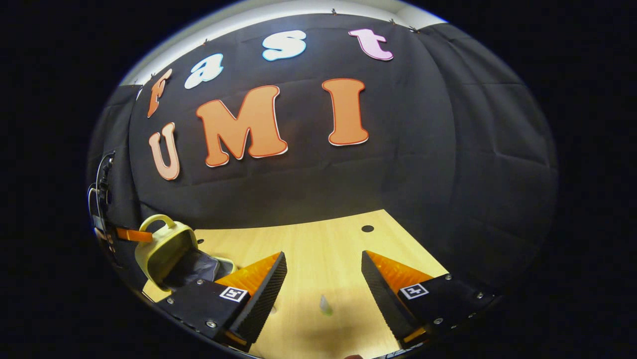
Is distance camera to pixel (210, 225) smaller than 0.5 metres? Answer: no
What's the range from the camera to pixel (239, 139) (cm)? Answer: around 53.0 centimetres
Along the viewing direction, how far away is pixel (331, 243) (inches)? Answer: around 22.1 inches
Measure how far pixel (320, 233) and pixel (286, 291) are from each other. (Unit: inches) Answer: around 12.5 inches
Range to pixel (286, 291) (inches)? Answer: around 13.9 inches
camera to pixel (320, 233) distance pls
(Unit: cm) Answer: around 63.4 centimetres
